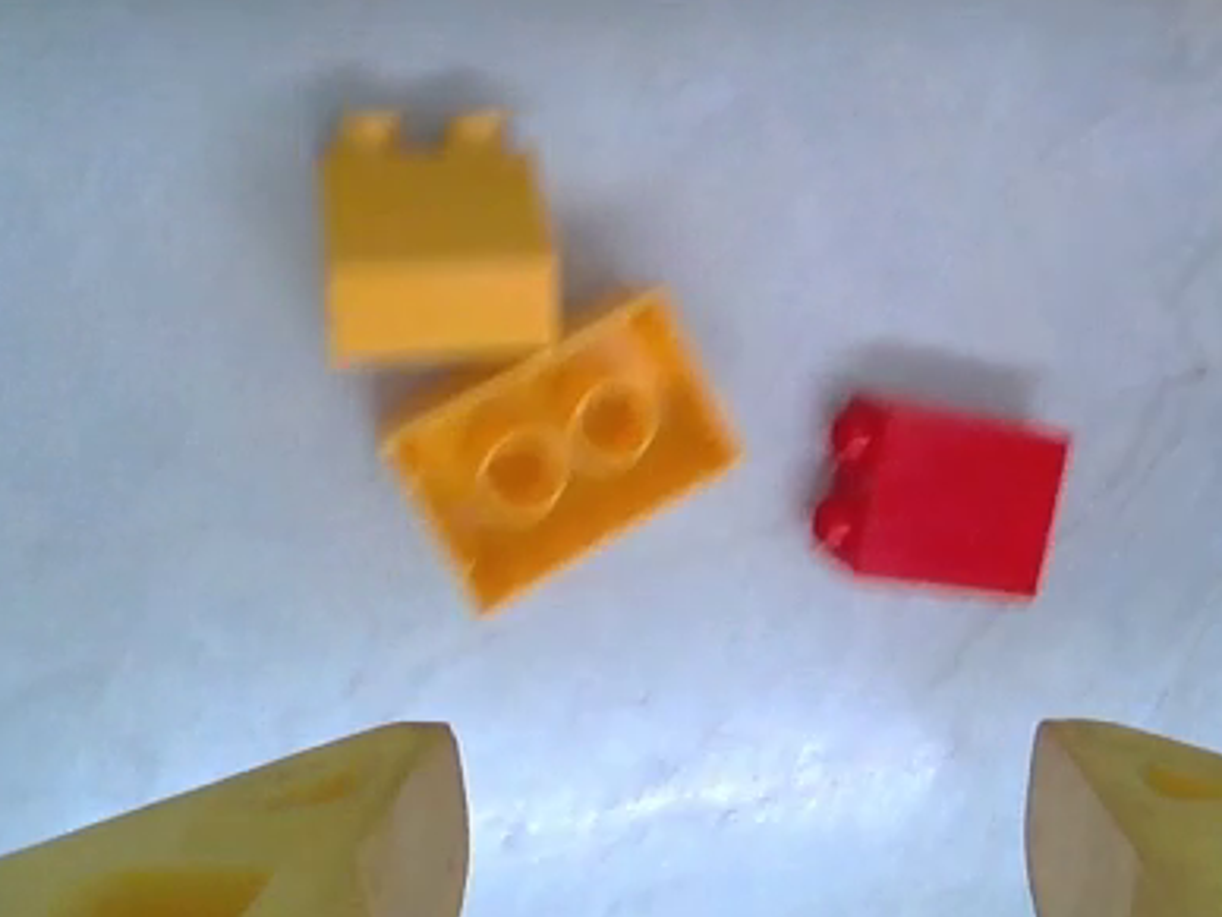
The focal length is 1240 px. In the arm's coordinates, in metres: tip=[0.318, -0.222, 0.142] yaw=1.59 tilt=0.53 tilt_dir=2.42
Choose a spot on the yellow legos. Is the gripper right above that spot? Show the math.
Yellow legos: pixel (518, 389)
Where the gripper would land: (496, 512)
Gap right in the picture ≈ 0.004 m
Gap up in the picture ≈ 0.018 m
Picture right, in the arm's axes = (cos(yaw), sin(yaw)) = (cos(1.59), sin(1.59)) = (-0.019, 1.000)
Picture up, in the arm's axes = (-sin(yaw), cos(yaw)) = (-1.000, -0.019)
Move = gap right · picture right + gap up · picture up = 0.004 · (-0.019, 1.000) + 0.018 · (-1.000, -0.019) = (-0.018, 0.004) m
Target = tip + move = (0.318, -0.222) + (-0.018, 0.004) = (0.300, -0.218) m
Distance to move = √((-0.018)² + 0.004²) = 0.018 m
Lined up (within 0.02 m)? 0.018 < 0.02, so yes
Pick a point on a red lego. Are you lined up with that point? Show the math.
Red lego: pixel (943, 499)
Where the gripper would land: (496, 512)
Gap right in the picture ≈ 0.080 m
Gap up in the picture ≈ -0.006 m
Picture right, in the arm's axes = (cos(yaw), sin(yaw)) = (cos(1.59), sin(1.59)) = (-0.019, 1.000)
Picture up, in the arm's axes = (-sin(yaw), cos(yaw)) = (-1.000, -0.019)
Move = gap right · picture right + gap up · picture up = 0.080 · (-0.019, 1.000) + (-0.006) · (-1.000, -0.019) = (0.004, 0.080) m
Target = tip + move = (0.318, -0.222) + (0.004, 0.080) = (0.322, -0.142) m
Distance to move = √(0.004² + 0.080²) = 0.080 m
Lined up (within 0.02 m)? 0.080 ≥ 0.02, so no
